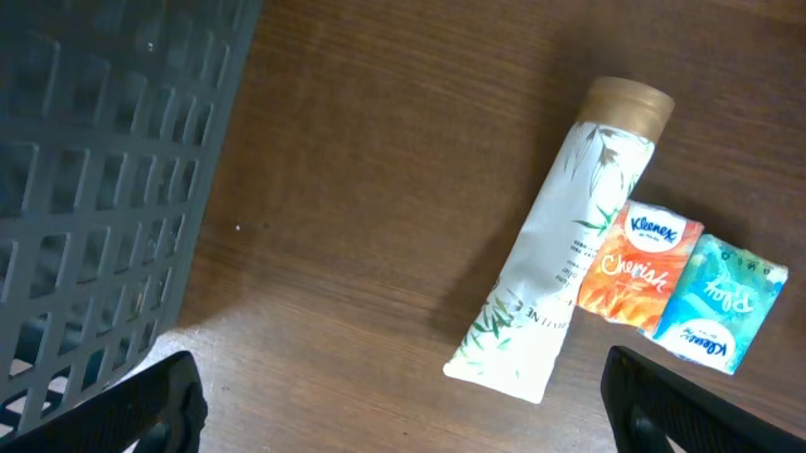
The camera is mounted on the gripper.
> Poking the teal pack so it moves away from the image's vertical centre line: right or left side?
left
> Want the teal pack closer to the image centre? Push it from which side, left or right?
right
